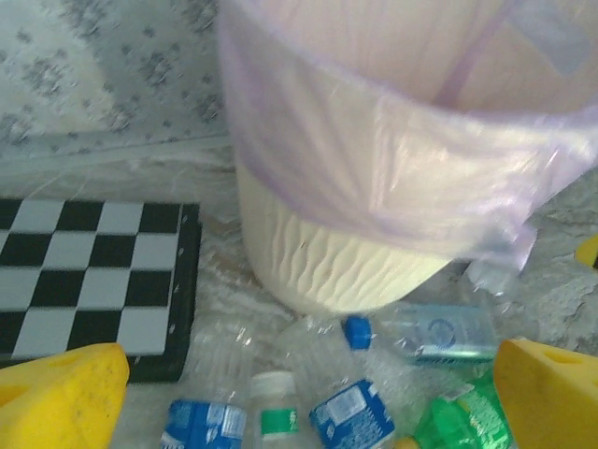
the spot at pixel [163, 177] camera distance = 46.8 centimeters.
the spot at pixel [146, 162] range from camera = 47.7 centimeters.
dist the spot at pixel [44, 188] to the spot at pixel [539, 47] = 52.4 centimeters.
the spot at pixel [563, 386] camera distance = 6.9 centimeters.
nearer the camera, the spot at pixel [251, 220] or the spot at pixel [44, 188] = The spot at pixel [251, 220].
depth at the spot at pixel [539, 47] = 28.3 centimeters.
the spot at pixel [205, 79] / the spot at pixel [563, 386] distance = 48.0 centimeters.
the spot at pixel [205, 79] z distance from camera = 46.2 centimeters.
